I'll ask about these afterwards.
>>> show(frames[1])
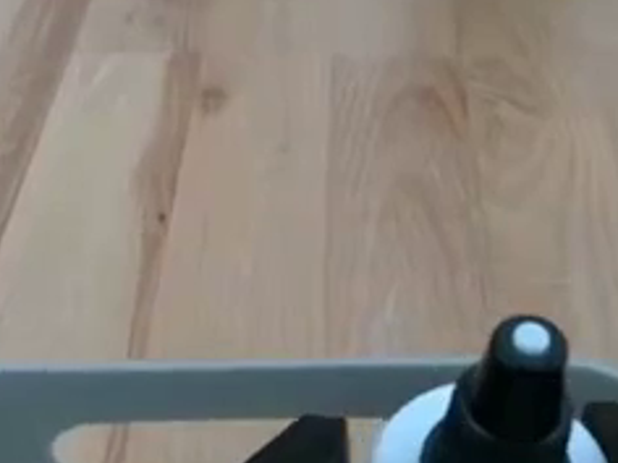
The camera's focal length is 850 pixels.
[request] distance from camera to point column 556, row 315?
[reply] 8.9 inches
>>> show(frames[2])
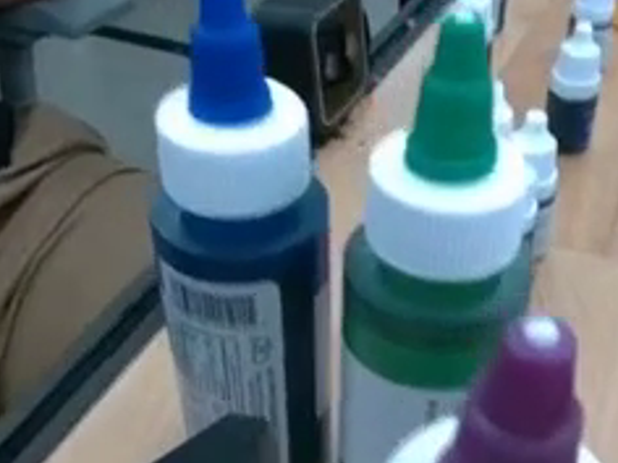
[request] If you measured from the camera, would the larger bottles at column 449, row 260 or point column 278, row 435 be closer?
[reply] The larger bottles at column 449, row 260
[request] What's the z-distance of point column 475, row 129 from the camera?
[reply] 5.2 inches
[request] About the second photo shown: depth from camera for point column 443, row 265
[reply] 5.4 inches
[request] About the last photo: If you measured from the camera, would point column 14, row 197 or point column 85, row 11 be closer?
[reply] Point column 14, row 197
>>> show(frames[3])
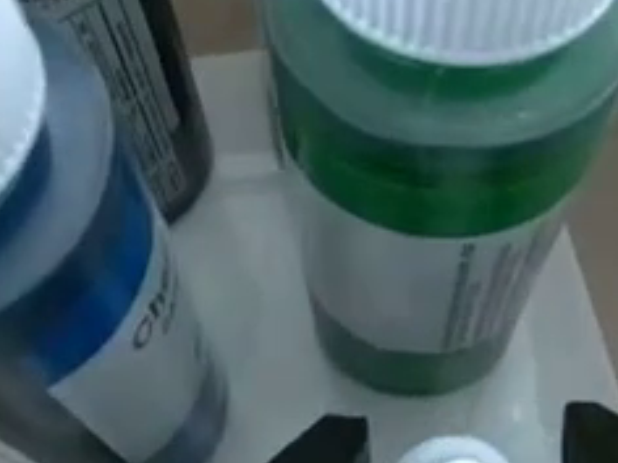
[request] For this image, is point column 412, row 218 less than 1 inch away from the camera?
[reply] Nope
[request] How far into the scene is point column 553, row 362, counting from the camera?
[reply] 5.4 inches
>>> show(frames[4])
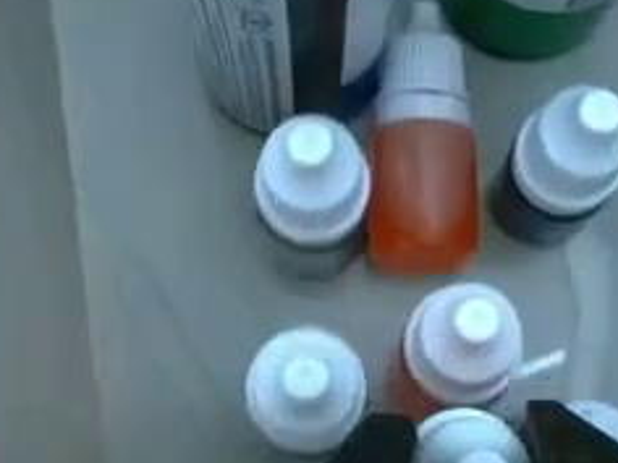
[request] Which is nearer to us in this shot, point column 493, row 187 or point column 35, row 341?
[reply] Point column 35, row 341
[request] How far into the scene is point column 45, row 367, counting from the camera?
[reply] 5.3 inches
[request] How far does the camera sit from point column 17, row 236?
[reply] 5.2 inches
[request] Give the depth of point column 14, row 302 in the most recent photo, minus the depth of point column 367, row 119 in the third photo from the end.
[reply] -8.5 inches
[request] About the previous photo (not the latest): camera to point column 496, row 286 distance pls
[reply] 3.7 inches
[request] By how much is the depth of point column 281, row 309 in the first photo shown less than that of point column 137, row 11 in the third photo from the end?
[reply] 86.1 inches
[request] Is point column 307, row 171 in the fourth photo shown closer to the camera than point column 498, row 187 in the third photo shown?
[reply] Nope
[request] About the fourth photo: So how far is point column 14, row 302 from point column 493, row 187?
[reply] 3.3 inches
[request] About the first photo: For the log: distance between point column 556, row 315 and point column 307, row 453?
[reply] 6.1 inches
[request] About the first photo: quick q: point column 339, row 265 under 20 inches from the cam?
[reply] Yep
